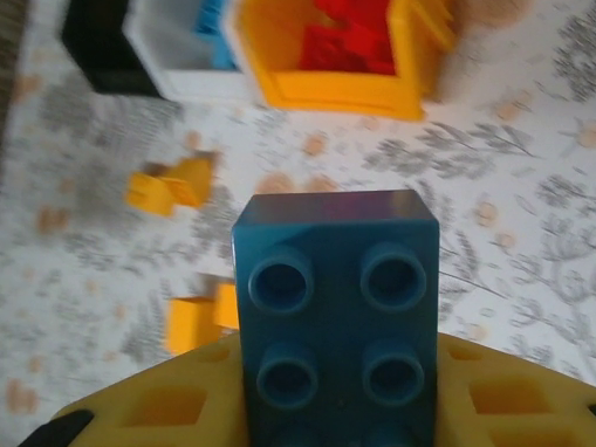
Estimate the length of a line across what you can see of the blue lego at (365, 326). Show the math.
Actual span ≈ 3.1 cm
Endpoints: (240, 326), (436, 326)
Span in pixels = 436 − 240 = 196 px
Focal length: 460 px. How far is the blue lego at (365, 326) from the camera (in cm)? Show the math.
Distance from the camera = focal length × actual span ÷ span in pixels = 460 × 3.1 ÷ 196 = 7.3 cm
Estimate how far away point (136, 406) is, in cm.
6.6
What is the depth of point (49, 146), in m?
0.565
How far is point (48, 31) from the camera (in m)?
0.620
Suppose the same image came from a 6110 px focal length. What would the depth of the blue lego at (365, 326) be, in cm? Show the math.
Distance from the camera = focal length × actual span ÷ span in pixels = 6110 × 3.1 ÷ 196 = 96.6 cm
